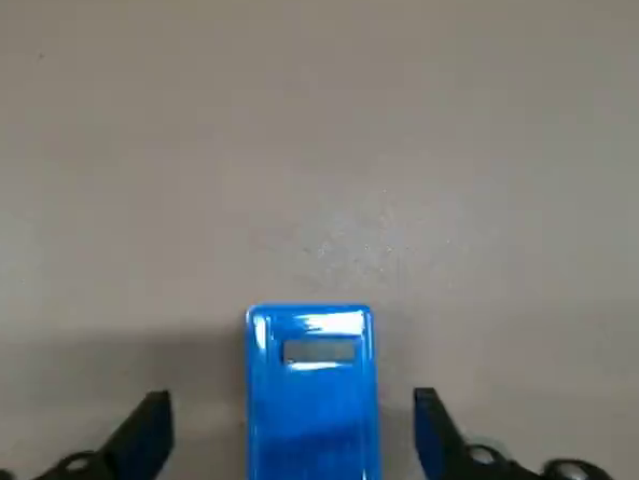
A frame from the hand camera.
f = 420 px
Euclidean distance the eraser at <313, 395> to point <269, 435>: 0.022 metres
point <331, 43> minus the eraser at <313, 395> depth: 0.057 metres
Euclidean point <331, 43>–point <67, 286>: 0.177 metres
